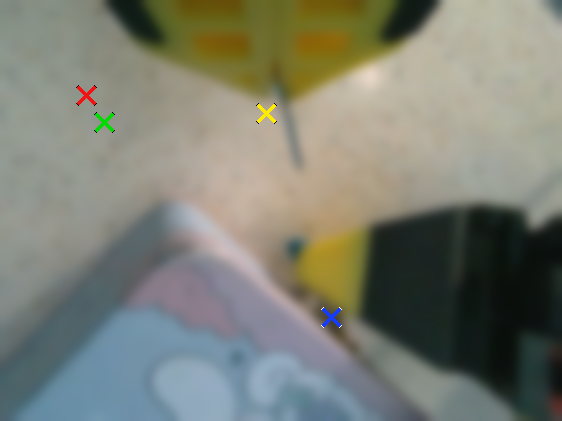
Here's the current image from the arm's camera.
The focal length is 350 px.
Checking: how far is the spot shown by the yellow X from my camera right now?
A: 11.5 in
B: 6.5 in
B
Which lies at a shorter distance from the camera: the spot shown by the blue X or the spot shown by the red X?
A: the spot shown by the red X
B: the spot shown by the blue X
A
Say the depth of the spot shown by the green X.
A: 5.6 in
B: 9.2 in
A
